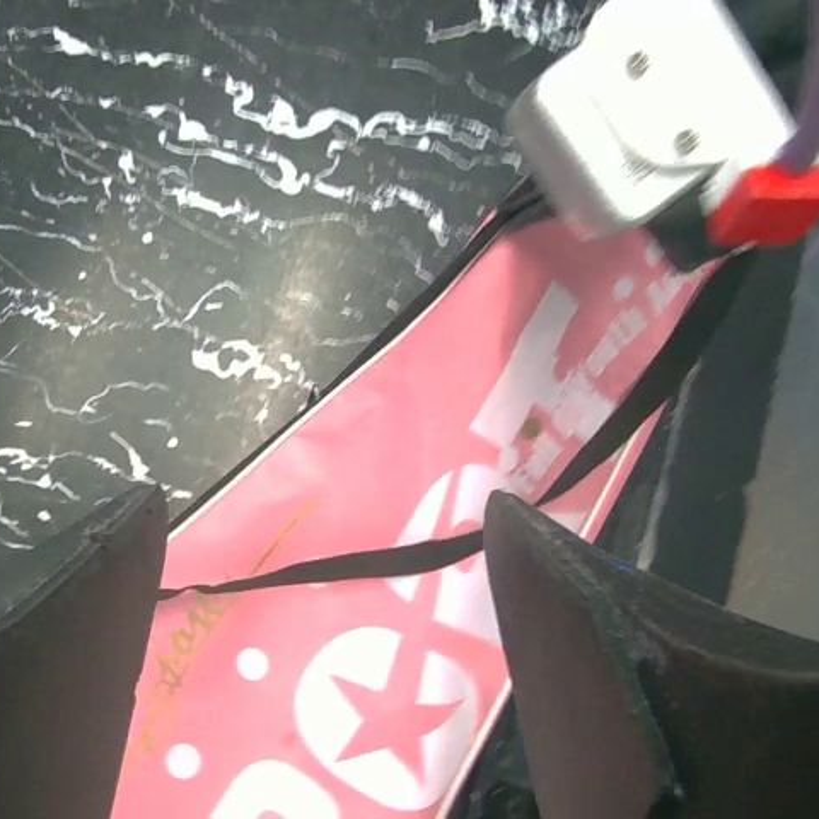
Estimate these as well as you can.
Question: How far is the black strap from my fingertips in inches?
Answer: 10.3 inches

